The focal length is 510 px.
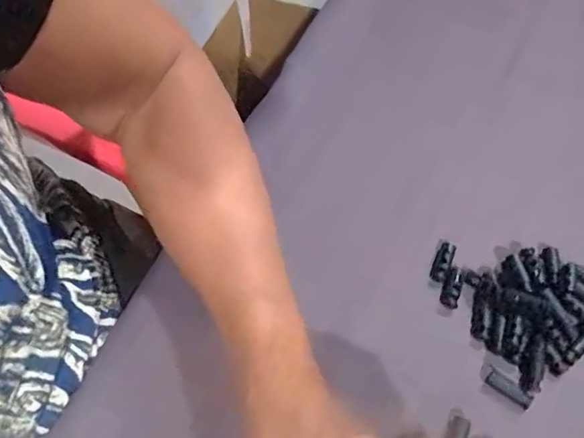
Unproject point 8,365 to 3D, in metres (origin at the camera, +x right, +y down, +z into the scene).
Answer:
(-0.141, 0.073, 0.259)

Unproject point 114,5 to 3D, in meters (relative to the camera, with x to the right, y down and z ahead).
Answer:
(-0.101, -0.123, 0.297)

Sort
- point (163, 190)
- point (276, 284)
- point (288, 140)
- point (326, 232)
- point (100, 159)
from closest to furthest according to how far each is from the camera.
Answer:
point (276, 284), point (163, 190), point (100, 159), point (288, 140), point (326, 232)

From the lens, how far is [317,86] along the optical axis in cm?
38.6

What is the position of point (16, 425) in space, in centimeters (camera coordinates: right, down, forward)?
(-14.1, 10.6, 26.7)

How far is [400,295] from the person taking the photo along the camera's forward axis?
0.54m

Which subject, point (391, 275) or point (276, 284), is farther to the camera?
point (391, 275)

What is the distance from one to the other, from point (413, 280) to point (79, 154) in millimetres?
333

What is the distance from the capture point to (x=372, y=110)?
0.37m

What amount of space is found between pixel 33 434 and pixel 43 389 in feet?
0.08

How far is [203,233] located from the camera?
11.05 inches

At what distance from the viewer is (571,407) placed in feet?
1.80

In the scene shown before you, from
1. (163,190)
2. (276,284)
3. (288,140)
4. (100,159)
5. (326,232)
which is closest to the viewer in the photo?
(276,284)

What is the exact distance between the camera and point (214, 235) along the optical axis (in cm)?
27.6

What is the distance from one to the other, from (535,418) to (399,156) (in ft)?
1.22

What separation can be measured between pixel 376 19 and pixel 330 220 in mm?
264

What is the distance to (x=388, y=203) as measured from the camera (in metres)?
0.47

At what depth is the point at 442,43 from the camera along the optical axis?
0.852ft

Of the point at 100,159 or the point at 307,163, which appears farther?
the point at 307,163

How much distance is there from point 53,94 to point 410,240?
327 mm

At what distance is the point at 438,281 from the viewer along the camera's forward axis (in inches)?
12.23

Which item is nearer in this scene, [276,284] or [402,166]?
[276,284]

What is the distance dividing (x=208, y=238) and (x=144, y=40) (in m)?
0.12
